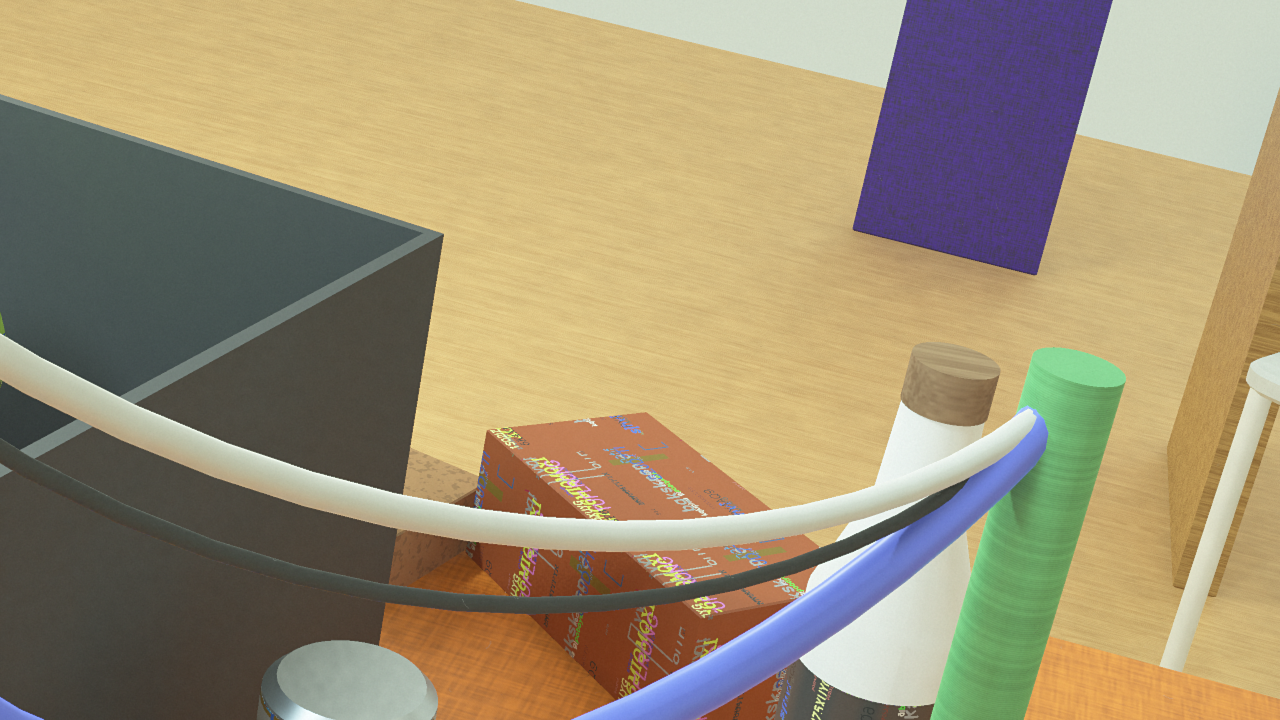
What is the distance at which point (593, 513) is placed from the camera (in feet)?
2.95

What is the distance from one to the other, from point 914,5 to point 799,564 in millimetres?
3629

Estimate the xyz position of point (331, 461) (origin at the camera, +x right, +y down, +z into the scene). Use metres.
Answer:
(-0.106, 0.035, 0.706)

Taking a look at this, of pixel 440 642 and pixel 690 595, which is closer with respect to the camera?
pixel 690 595

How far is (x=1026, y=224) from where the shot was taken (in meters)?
4.05

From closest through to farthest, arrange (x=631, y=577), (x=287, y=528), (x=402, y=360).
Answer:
(x=287, y=528) → (x=402, y=360) → (x=631, y=577)

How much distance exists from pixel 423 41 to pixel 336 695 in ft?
14.30

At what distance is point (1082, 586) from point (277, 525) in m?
2.30

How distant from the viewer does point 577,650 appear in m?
0.91

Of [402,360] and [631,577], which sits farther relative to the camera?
[631,577]

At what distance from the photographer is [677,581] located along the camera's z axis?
856 millimetres

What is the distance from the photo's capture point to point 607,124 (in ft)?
14.79

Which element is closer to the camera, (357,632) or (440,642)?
(357,632)

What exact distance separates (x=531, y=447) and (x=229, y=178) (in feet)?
0.79

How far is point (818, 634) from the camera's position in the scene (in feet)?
1.44

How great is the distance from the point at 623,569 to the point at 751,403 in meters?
2.36

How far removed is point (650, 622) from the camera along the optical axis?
86.2 cm

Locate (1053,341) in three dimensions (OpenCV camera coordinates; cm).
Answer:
(75.1, -3.4, 375.0)

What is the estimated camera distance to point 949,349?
0.69 metres

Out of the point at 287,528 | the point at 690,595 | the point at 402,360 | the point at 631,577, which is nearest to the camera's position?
the point at 690,595

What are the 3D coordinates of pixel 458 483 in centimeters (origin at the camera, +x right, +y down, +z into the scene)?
(-8.6, 5.8, 97.6)

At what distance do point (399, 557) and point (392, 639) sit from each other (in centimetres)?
4.2

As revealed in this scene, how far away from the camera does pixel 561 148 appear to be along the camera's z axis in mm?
4282
